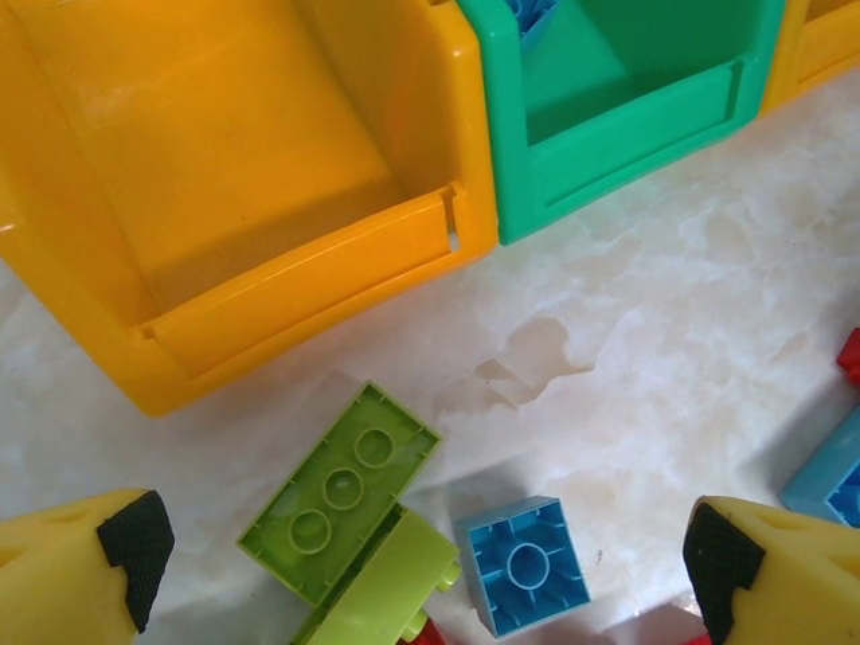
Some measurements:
Q: Listing the blue square brick at (524, 565) and the lime brick at (343, 491) by position from left to right, someone accidentally reversed the order. Which ended up last, the lime brick at (343, 491) or the blue square brick at (524, 565)?
A: the lime brick
Q: To have a horizontal scan of the image reach the blue square brick at (524, 565) only after the lime brick at (343, 491), should it begin at the right or left edge?
A: left
